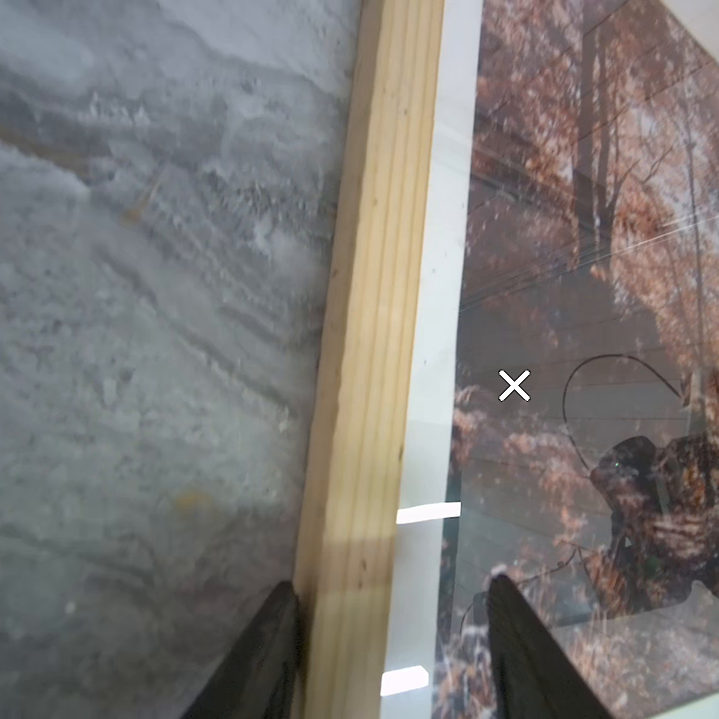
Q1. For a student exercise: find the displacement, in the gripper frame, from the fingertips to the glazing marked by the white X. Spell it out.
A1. Four centimetres to the right, then two centimetres up, then six centimetres forward

